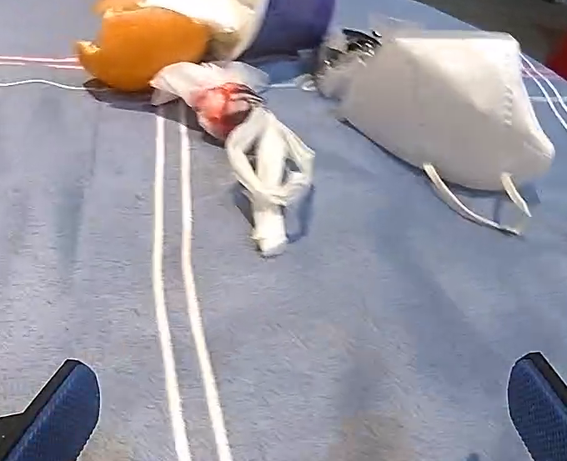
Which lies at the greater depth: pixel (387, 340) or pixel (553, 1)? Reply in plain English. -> Looking at pixel (387, 340) and pixel (553, 1), the one further back is pixel (553, 1).
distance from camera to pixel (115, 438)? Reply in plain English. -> The camera sees pixel (115, 438) at a depth of 15.1 cm.
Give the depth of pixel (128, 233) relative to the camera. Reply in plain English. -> The distance between the camera and pixel (128, 233) comes out to 21.8 cm.
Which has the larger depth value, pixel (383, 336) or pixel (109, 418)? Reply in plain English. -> Between pixel (383, 336) and pixel (109, 418), the object deeper in the scene is pixel (383, 336).
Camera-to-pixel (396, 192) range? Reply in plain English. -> Along the camera's viewing axis, pixel (396, 192) is 26.4 cm out.
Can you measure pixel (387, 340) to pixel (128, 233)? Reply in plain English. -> Between pixel (387, 340) and pixel (128, 233), the distance is 11.8 cm.
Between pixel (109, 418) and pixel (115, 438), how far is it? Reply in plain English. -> Pixel (109, 418) lies at a distance from pixel (115, 438) of about 0.8 cm.
